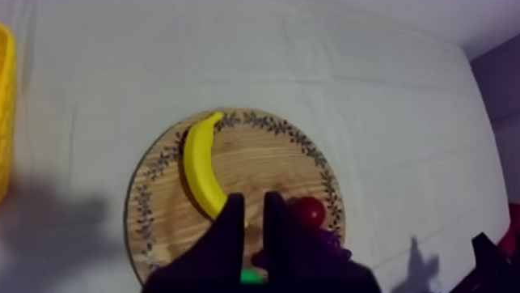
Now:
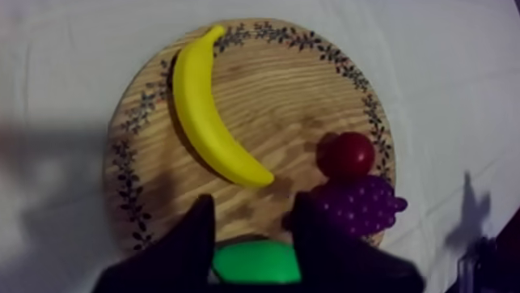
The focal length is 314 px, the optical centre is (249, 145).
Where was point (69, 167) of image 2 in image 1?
[100, 197]
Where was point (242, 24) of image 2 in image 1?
[234, 112]
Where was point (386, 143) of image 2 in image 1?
[338, 208]
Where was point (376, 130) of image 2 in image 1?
[330, 197]
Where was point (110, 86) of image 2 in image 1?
[137, 144]
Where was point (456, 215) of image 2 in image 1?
[403, 272]
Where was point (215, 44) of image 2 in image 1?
[215, 125]
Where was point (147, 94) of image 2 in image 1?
[164, 154]
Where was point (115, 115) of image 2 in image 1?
[139, 165]
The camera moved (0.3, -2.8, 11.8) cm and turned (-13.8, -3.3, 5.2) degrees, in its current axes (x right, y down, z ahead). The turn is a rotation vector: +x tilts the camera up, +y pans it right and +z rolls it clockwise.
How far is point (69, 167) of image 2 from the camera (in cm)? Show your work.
Match in image 1: (100, 197)
Lens distortion: too large to triangulate
Estimated depth ≈ 25.2 cm
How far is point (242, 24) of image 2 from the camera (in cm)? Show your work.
Match in image 1: (234, 112)
Lens distortion: too large to triangulate
Estimated depth ≈ 30.5 cm
